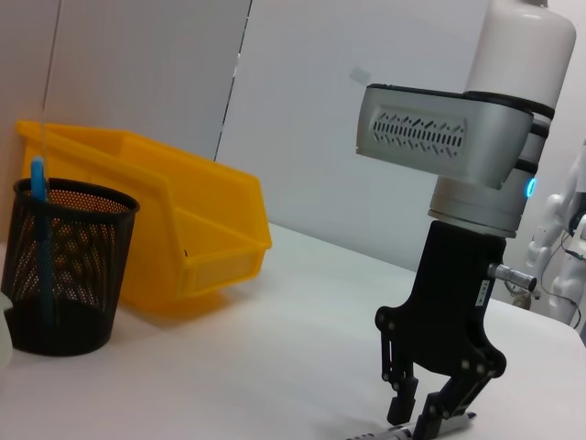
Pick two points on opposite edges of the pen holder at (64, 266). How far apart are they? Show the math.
Real size ≈ 12.9 cm
Edges: (41, 355), (79, 181)
Size in the image = √((79 - 41)² + (355 - 181)²) = 178 px
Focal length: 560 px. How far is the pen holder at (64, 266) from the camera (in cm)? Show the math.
Distance = focal length × real size / size in the image = 560 × 12.9 / 178 = 40.6 cm
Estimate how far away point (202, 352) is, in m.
0.43
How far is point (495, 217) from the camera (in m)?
0.32
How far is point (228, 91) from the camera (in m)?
0.88
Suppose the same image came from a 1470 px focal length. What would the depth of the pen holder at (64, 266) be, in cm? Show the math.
Distance = focal length × real size / size in the image = 1470 × 12.9 / 178 = 106.5 cm
